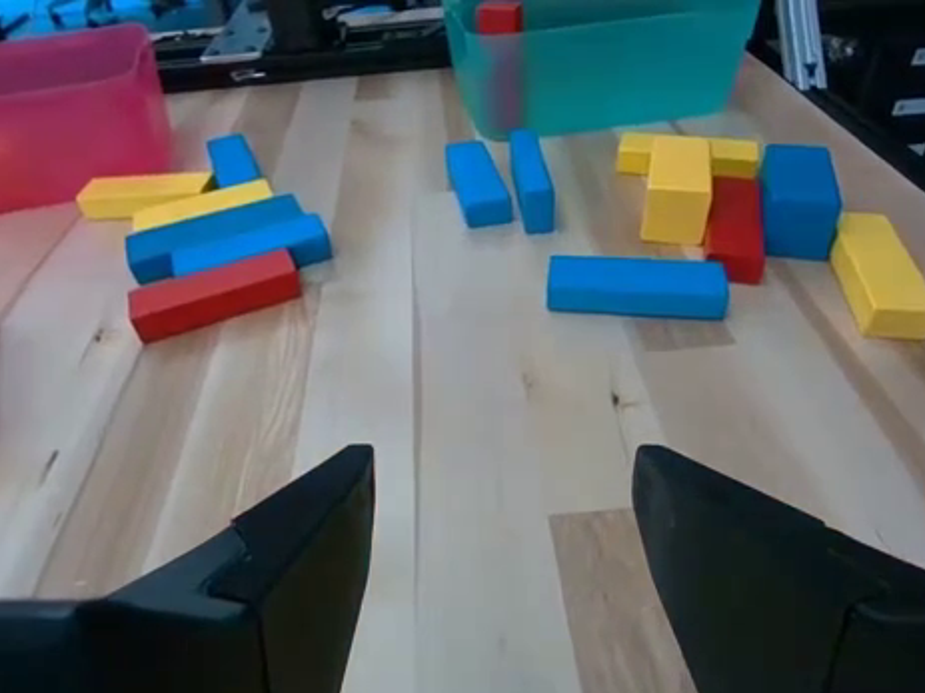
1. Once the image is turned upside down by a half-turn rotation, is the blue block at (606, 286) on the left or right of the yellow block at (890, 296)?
right
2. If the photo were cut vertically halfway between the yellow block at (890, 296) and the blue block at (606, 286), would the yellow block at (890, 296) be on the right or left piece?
right
